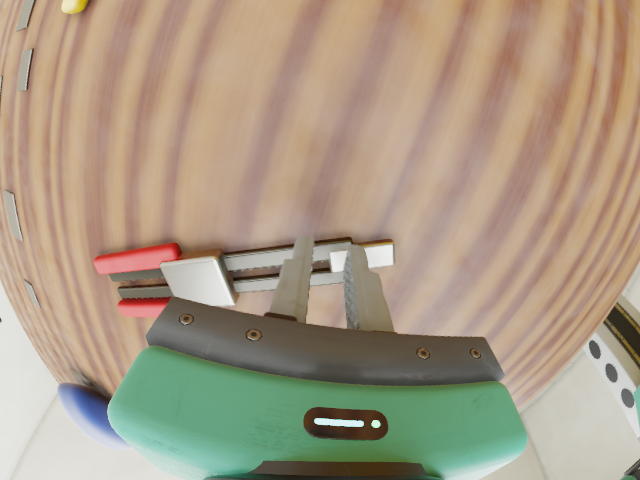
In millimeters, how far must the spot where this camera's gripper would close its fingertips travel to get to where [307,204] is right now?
41

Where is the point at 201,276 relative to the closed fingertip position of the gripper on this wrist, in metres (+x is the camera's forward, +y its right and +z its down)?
(0.027, -0.099, 0.019)

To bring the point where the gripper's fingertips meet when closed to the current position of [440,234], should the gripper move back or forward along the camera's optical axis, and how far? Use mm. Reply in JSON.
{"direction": "forward", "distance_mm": 25}

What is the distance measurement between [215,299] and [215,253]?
0.041 m

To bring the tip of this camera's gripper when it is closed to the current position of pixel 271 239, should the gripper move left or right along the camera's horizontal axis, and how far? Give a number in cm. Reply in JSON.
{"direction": "left", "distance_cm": 4.2}

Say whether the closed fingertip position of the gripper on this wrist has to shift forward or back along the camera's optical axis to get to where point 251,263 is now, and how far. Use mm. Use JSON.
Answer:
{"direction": "forward", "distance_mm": 32}

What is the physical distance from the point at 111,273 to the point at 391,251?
0.269 metres

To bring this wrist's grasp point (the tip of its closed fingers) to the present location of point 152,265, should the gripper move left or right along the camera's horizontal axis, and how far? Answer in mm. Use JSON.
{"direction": "left", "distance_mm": 150}

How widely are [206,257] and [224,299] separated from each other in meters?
0.039

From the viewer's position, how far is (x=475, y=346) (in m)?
0.075

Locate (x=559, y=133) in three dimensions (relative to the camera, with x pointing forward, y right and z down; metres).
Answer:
(0.143, 0.201, -0.090)

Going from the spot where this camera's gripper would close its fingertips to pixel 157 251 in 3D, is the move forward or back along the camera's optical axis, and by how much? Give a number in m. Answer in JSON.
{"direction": "forward", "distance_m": 0.025}

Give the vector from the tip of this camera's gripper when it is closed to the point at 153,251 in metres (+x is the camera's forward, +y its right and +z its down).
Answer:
(0.026, -0.145, 0.000)

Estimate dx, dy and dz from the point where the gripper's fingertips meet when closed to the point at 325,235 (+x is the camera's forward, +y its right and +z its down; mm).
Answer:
(28, -2, -13)

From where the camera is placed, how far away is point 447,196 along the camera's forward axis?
175 mm

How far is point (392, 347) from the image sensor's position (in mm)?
72

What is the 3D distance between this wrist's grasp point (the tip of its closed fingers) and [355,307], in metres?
0.057

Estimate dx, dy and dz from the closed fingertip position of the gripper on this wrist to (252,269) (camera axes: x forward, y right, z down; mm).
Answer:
(44, -60, 15)

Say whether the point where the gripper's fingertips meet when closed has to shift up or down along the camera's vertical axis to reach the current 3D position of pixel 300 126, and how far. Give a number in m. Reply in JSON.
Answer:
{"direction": "up", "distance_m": 0.082}

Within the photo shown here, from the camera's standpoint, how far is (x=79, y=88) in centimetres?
13.5
